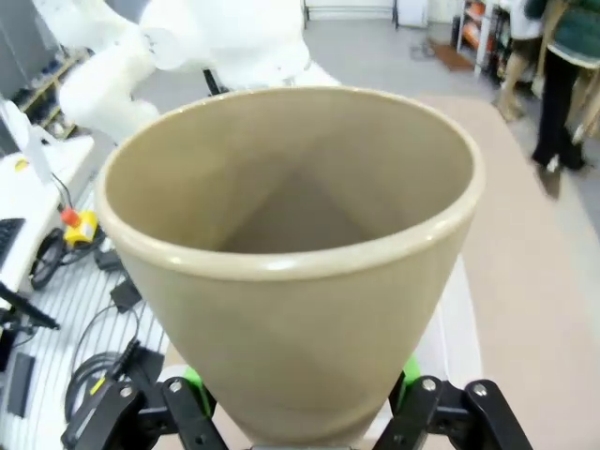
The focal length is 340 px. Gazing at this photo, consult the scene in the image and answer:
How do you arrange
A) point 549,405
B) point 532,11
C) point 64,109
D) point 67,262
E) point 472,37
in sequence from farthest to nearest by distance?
point 472,37
point 532,11
point 67,262
point 64,109
point 549,405

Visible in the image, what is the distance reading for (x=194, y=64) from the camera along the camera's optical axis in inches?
10.71

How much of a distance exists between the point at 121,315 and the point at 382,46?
294.2 centimetres

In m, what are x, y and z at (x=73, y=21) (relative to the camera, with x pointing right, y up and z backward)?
(-0.381, 0.361, -0.391)

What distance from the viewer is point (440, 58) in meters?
2.432

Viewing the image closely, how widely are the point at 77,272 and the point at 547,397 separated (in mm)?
913

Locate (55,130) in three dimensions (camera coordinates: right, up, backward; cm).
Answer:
(-204.0, 88.6, -220.7)

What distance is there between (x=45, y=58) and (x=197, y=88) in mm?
1563

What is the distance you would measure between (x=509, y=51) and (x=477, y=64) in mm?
351

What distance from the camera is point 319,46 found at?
271.5cm

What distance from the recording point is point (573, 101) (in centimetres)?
143.5

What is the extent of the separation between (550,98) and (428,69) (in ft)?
4.045

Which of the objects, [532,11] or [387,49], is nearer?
[532,11]

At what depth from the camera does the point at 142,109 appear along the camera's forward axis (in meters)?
0.568

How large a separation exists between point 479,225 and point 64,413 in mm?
819

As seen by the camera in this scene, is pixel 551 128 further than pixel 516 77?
No

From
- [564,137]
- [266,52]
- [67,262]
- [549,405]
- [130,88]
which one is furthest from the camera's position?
[564,137]

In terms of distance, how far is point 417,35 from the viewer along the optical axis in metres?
2.781

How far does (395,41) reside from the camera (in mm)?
2688

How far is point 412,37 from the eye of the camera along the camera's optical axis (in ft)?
9.018

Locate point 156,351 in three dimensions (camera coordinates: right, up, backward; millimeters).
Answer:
(-258, -201, -544)

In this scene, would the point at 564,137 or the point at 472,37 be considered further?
the point at 472,37

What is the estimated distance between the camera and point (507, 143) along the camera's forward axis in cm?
57.3
